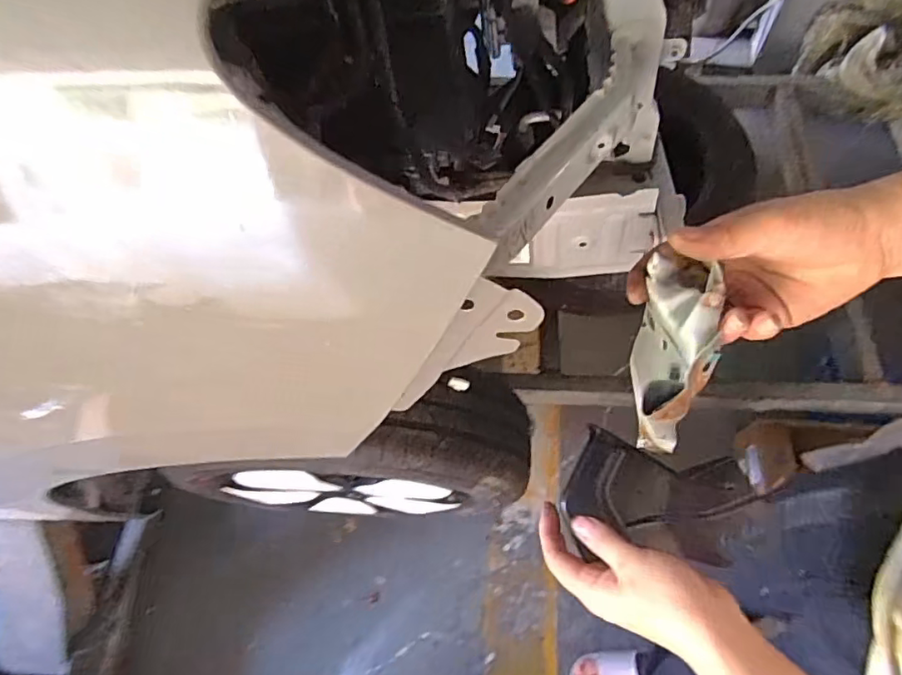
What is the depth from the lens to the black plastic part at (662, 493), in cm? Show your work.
Edge pixels: (572, 468), (767, 515)
True span across the line of sight ~ 16.1 cm
Span in the image = sqrt((767 - 572)**2 + (515 - 468)**2) = 201 px
Focal length ~ 570 px
Depth = focal length * true span / span in the image = 570 * 16.1 / 201 = 45.7 cm
